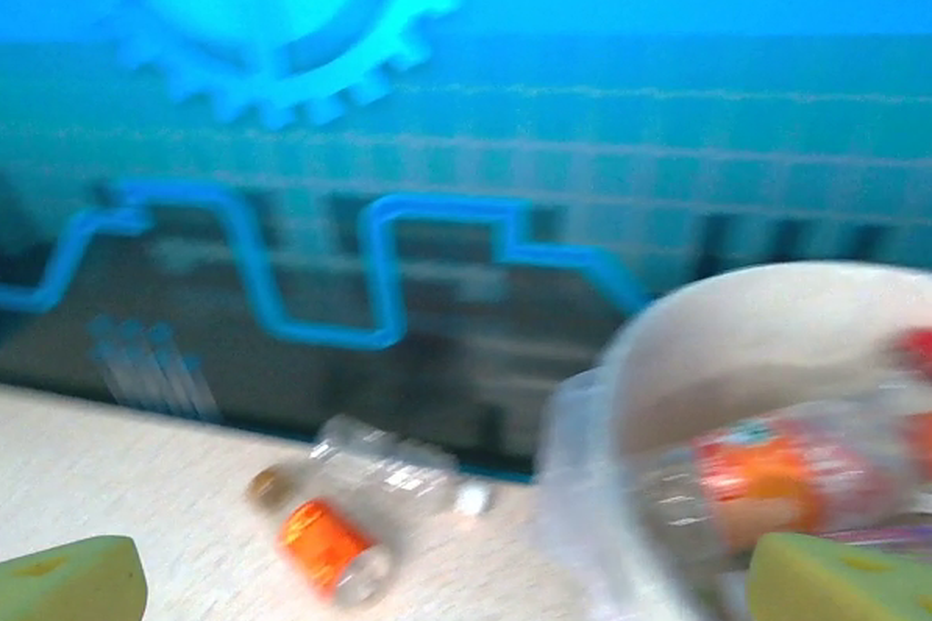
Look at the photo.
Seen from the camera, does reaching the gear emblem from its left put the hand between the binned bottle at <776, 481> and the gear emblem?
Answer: No
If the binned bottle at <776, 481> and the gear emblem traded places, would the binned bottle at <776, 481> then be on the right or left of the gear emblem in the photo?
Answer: Left
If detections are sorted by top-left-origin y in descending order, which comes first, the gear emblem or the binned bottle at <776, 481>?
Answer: The binned bottle
